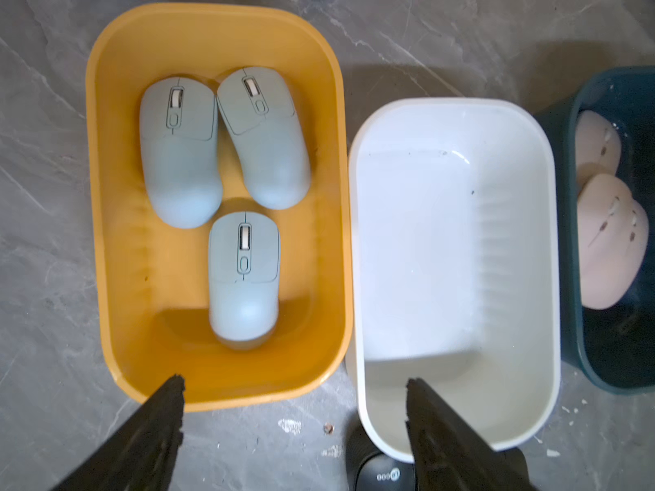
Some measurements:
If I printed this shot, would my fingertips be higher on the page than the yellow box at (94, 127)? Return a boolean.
False
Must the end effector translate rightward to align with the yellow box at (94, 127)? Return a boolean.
False
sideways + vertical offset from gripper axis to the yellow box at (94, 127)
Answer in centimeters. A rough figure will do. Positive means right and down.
-12, -7
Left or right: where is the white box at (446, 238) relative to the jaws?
right
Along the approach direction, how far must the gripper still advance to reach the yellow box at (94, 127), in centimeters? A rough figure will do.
12
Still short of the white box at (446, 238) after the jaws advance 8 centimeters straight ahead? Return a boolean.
True
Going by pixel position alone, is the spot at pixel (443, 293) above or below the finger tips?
Above
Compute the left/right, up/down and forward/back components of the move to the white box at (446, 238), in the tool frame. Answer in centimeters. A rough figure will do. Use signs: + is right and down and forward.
15, 3, 18
